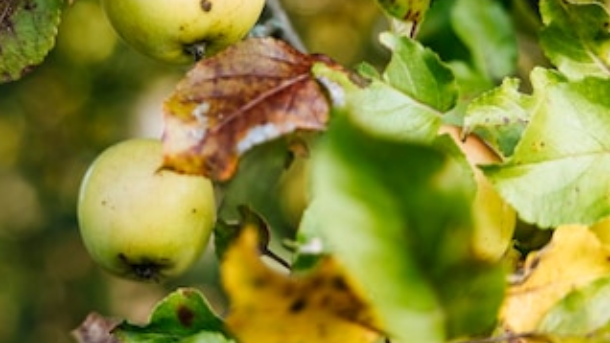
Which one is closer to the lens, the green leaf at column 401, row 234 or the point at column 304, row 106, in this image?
green leaf at column 401, row 234
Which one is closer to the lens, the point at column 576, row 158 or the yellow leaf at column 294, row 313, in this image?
yellow leaf at column 294, row 313
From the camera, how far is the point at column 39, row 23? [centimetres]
66.6
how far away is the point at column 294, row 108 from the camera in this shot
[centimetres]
59.7
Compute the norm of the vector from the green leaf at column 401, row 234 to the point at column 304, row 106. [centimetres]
10.0
